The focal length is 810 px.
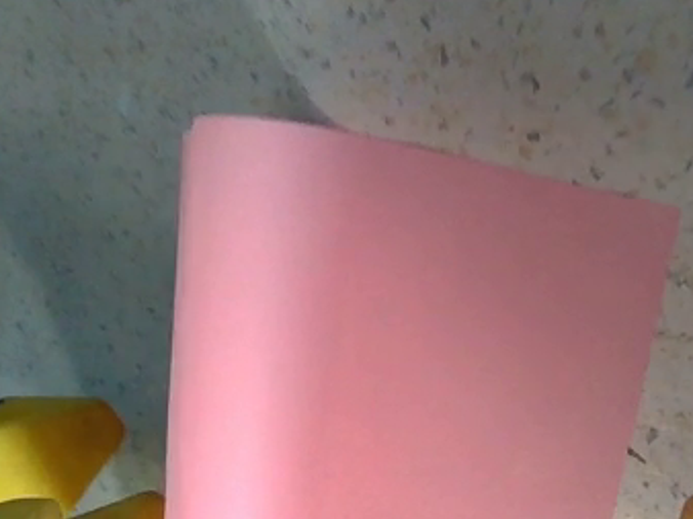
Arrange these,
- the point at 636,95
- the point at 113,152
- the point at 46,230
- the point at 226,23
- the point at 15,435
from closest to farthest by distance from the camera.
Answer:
the point at 636,95 < the point at 226,23 < the point at 15,435 < the point at 113,152 < the point at 46,230

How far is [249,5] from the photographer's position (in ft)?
0.68

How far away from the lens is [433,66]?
17.1 cm

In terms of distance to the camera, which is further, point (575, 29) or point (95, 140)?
point (95, 140)

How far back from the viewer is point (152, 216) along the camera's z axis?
249mm

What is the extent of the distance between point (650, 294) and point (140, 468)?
0.19 meters

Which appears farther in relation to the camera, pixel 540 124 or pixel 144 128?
pixel 144 128

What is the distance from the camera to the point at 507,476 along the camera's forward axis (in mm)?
152

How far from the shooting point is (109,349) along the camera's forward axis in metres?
0.28

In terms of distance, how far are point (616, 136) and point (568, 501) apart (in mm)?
70

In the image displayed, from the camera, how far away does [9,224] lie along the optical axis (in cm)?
31.7

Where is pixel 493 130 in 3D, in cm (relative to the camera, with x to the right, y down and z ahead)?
(3.0, -2.6, 16.3)

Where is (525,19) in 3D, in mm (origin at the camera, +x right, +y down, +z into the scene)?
(35, -47, 155)

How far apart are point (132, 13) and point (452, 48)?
121 millimetres

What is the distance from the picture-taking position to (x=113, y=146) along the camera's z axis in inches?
10.20

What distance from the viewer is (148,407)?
0.26 meters

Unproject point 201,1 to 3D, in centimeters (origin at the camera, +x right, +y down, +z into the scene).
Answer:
(-4.0, -7.2, 22.1)

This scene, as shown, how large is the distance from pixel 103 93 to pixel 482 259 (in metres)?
0.16

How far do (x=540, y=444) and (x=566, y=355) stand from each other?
0.058ft

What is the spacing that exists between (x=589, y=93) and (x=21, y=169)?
230 millimetres

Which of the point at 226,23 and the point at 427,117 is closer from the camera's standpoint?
the point at 427,117

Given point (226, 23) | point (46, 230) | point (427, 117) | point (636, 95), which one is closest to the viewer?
point (636, 95)

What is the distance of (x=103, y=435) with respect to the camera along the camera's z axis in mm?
249
